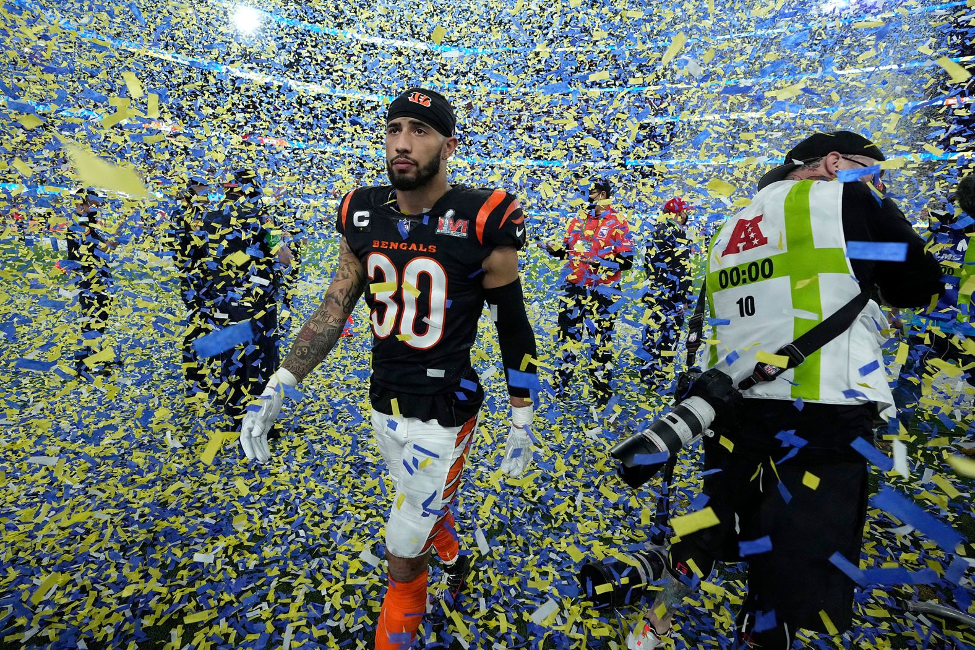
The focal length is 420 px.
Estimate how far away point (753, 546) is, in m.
1.780
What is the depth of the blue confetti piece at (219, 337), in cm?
218.2
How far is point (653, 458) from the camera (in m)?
1.519
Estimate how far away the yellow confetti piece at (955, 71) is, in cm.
234.1
